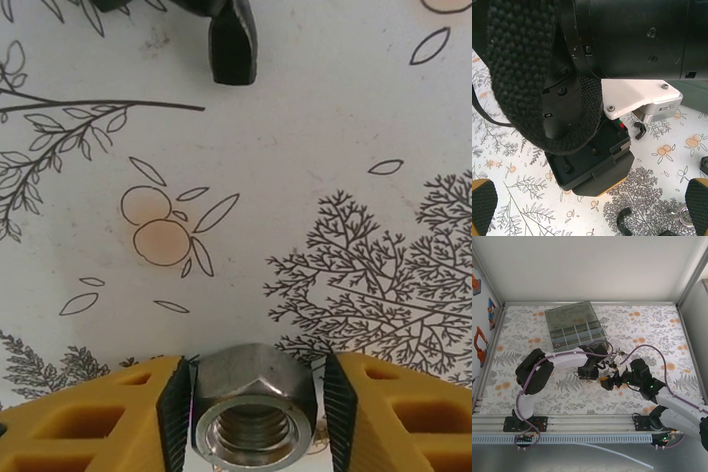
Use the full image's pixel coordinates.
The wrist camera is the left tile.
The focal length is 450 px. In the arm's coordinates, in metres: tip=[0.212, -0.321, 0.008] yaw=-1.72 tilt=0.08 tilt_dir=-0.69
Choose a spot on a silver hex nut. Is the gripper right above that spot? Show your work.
Silver hex nut: at (253, 418)
Spot straight below the gripper: (257, 374)
Gap right in the image ≈ -0.002 m
Gap up in the image ≈ -0.008 m
Image right, in the arm's axes = (cos(yaw), sin(yaw)) = (cos(-1.72), sin(-1.72)) = (-0.149, -0.989)
Image up, in the arm's axes = (-sin(yaw), cos(yaw)) = (0.989, -0.149)
Move = gap right × image right + gap up × image up = -0.002 × (-0.149, -0.989) + (-0.008) × (0.989, -0.149) = (-0.008, 0.003) m
Goal = tip + move = (0.212, -0.321) + (-0.008, 0.003) = (0.204, -0.318) m
Length of the move = √((-0.008)² + 0.003²) = 0.009 m
Lined up (within 0.02 m)? 0.009 < 0.02, so yes
